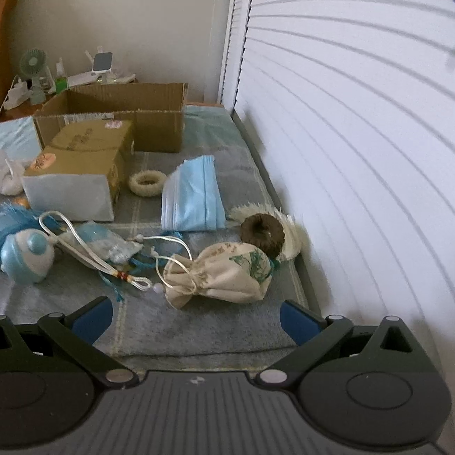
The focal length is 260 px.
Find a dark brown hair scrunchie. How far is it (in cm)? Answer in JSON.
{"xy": [262, 233], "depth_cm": 24.6}
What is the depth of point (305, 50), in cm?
21.2
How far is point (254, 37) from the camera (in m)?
0.373
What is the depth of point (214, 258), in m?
0.192
